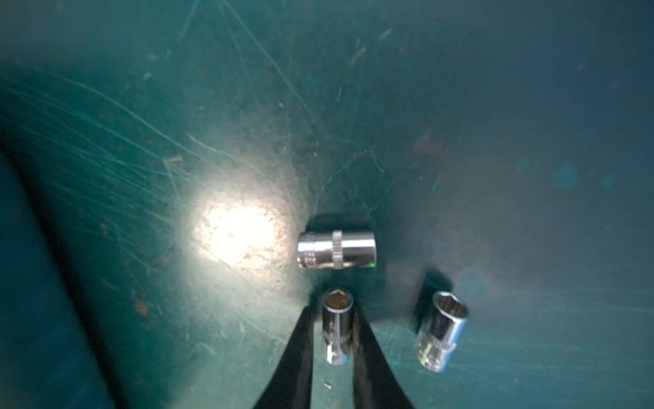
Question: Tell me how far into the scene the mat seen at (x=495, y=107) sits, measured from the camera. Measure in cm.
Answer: roughly 6.8 cm

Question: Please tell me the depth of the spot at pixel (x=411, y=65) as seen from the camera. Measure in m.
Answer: roughly 0.066 m

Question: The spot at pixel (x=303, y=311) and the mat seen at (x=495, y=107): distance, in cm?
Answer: roughly 9.2 cm

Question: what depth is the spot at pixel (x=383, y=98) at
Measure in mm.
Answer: roughly 69 mm

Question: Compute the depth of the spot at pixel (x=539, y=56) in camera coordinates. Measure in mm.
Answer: roughly 63 mm

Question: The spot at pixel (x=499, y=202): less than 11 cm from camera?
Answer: yes

